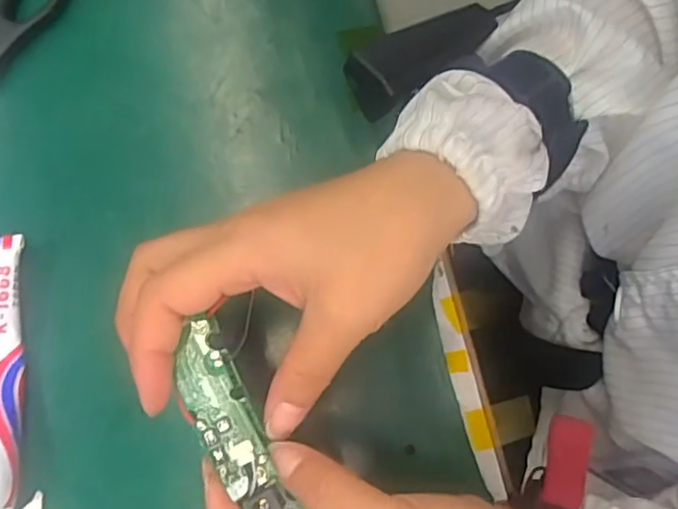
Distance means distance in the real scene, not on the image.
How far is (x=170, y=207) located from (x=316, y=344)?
15.3 centimetres

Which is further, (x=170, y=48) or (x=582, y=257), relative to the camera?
(x=582, y=257)

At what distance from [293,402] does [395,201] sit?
0.084 meters

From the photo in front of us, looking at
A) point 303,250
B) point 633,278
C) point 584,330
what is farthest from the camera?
point 584,330

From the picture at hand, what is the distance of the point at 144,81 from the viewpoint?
366 mm

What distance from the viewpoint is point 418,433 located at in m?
0.329

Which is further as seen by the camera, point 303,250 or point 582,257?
point 582,257

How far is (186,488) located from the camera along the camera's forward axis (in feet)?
1.082

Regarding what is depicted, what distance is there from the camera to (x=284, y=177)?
350 millimetres

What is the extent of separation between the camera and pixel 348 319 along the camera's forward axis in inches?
9.22

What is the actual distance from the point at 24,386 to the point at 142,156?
132mm

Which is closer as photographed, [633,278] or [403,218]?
[403,218]

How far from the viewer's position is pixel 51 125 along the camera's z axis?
358 mm

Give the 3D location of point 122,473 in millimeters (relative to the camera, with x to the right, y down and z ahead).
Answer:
(-109, 110, 329)

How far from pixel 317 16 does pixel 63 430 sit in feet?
0.849

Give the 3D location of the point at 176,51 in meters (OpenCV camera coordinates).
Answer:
(-0.091, -0.114, 0.368)

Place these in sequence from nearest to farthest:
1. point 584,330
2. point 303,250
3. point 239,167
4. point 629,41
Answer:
1. point 303,250
2. point 629,41
3. point 239,167
4. point 584,330

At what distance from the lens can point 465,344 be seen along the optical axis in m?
0.337

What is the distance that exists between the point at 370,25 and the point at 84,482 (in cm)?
28.2

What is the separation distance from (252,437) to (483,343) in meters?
0.358

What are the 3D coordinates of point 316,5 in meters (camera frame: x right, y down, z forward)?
(-0.013, -0.140, 0.369)

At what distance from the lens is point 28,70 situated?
362 mm

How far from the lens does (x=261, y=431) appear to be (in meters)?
0.248
